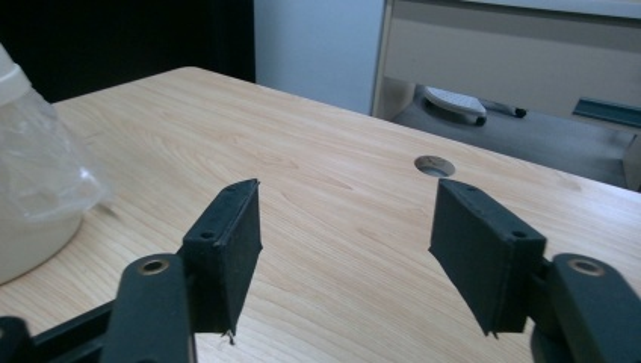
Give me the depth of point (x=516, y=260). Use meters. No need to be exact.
Its depth is about 0.07 m.
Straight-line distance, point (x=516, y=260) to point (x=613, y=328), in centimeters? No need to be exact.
I get 2 cm.
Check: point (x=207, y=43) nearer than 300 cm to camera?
Yep.
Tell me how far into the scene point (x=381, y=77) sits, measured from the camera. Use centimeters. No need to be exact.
Maybe 156 cm.
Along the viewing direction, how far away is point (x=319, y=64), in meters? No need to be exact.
Depth: 1.68 m.
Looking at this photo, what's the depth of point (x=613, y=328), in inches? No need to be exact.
Its depth is about 2 in.
